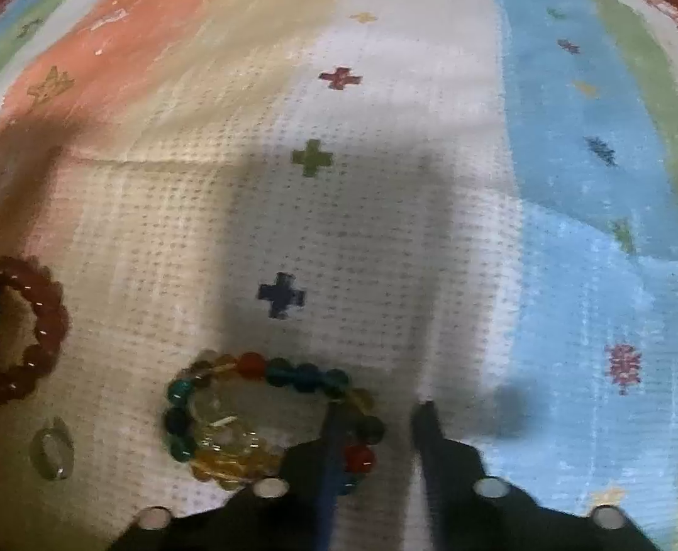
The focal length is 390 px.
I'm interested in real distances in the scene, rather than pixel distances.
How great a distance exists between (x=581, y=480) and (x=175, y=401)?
148 millimetres

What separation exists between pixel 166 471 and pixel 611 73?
0.348m

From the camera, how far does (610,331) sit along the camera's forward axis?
127mm

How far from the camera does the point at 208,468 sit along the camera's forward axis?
0.109 m

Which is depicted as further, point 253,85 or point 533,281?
point 253,85

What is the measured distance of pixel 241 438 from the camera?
0.373ft

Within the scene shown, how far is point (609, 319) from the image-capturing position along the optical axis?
128mm

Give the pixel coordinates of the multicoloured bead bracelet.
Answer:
[270,416]

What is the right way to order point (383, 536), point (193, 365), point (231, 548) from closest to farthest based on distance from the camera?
1. point (231, 548)
2. point (383, 536)
3. point (193, 365)

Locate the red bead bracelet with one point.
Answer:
(21, 341)

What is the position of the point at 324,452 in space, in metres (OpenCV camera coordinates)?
(-0.004, 0.042, 0.086)

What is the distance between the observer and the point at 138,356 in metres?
0.122

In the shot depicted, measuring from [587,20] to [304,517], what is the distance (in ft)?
1.313

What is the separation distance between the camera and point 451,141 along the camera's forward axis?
15.7 centimetres

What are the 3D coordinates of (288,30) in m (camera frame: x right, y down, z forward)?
(-0.033, -0.141, 0.188)

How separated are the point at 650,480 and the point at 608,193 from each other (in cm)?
13.7

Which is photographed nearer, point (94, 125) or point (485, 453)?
point (485, 453)

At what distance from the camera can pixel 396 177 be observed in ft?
0.483

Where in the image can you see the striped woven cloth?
(578, 165)

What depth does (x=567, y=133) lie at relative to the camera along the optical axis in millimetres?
168
